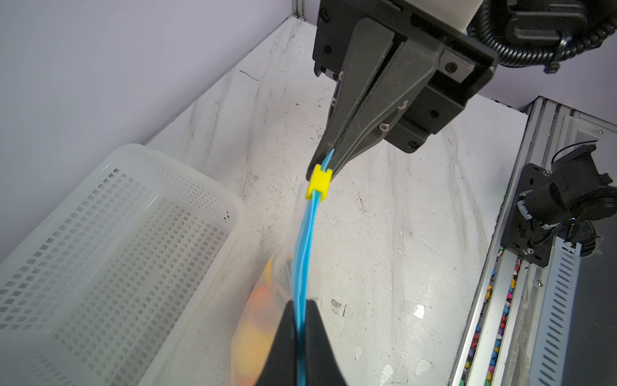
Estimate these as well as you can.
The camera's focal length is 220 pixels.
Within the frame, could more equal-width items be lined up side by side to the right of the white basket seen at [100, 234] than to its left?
yes

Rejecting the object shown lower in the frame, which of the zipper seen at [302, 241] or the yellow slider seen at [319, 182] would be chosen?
the yellow slider

